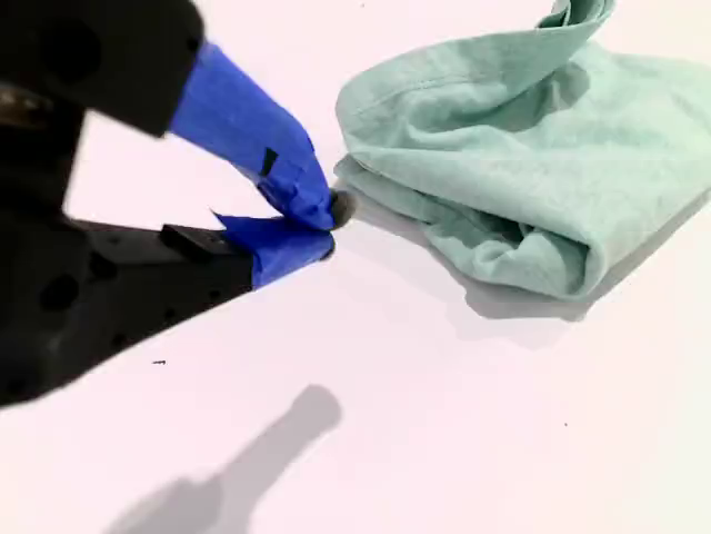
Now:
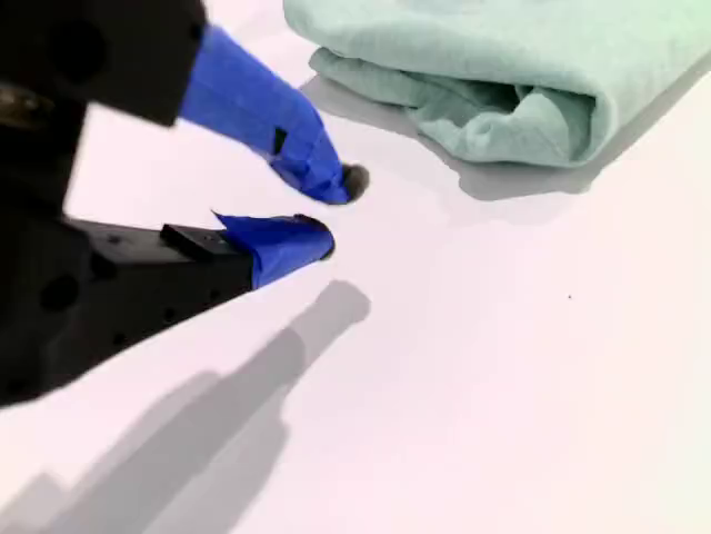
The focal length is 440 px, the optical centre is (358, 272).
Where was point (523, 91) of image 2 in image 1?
[526, 229]
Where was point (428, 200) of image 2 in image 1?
[435, 313]
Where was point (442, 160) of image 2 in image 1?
[450, 273]
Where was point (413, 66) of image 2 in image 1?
[430, 190]
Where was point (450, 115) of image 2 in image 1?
[459, 235]
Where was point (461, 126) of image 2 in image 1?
[469, 248]
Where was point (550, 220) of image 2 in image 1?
[546, 346]
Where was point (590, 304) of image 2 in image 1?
[579, 434]
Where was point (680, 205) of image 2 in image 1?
[663, 344]
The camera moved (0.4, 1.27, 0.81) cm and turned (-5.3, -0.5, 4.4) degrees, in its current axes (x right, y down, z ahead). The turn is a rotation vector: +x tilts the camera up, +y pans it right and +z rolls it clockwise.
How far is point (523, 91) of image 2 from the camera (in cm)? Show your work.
Match in image 1: (526, 229)
Lens distortion: small
Without the rotation = (526, 229) rotated by (5.3, 0.5, -4.4) degrees = (528, 174)
Parallax in y = 174 - 91 = 83 px
Pixels from centre = 174 - 272 = -98 px
Depth = (focal length * move down - pixels from centre * move ahead) / parallax = (440 * 1.27 - (-98) * 0.81) / 83 = (558.8 - (-79.38)) / 83 = 638.18 / 83 = 7.7 cm
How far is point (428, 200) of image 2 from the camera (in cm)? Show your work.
Match in image 1: (435, 313)
Lens distortion: small
Without the rotation = (435, 313) rotated by (5.3, 0.5, -4.4) degrees = (440, 266)
Parallax in y = 266 - 200 = 66 px
Pixels from centre = 266 - 272 = -6 px
Depth = (focal length * move down - pixels from centre * move ahead) / parallax = (440 * 1.27 - (-6) * 0.81) / 66 = (558.8 - (-4.86)) / 66 = 563.66 / 66 = 8.5 cm
